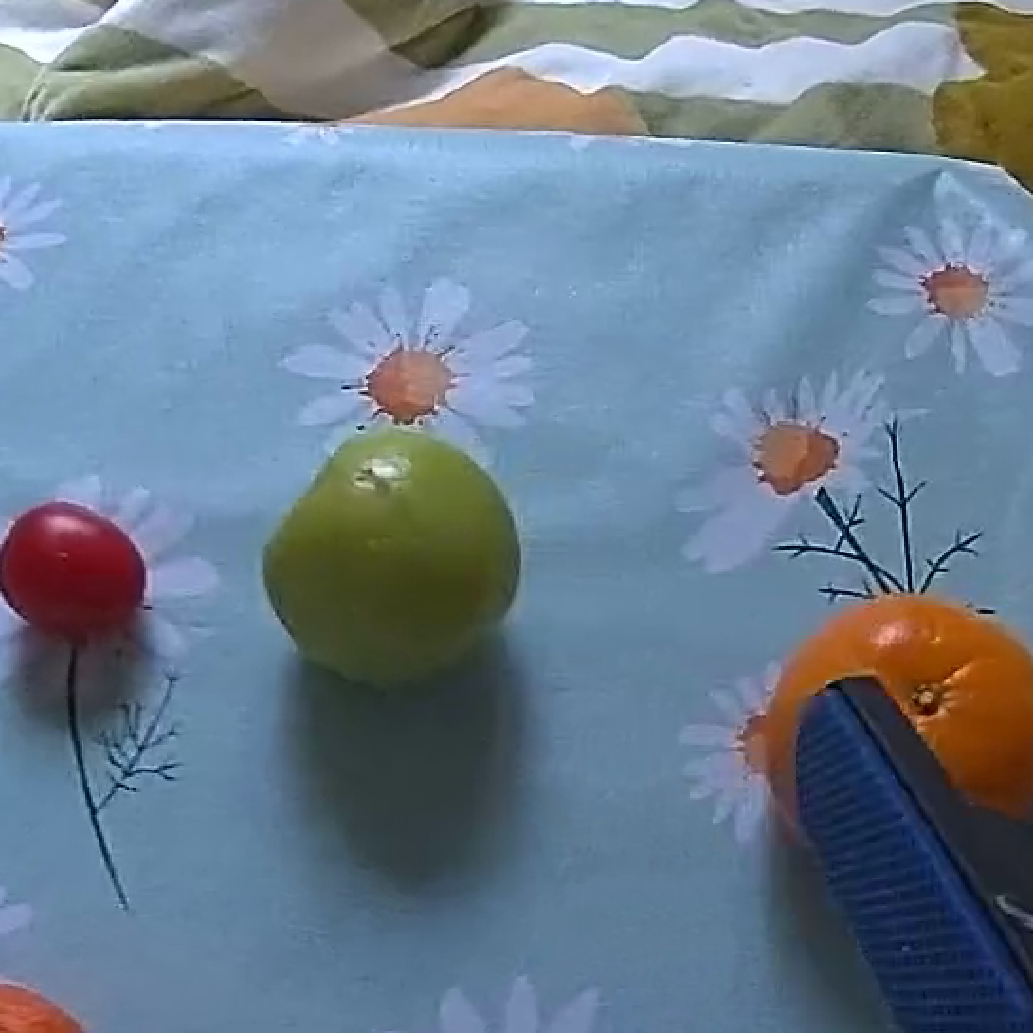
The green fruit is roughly 5.3 centimetres across.
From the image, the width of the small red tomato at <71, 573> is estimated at 3.6 centimetres.
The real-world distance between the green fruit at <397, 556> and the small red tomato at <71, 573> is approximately 8.0 centimetres.
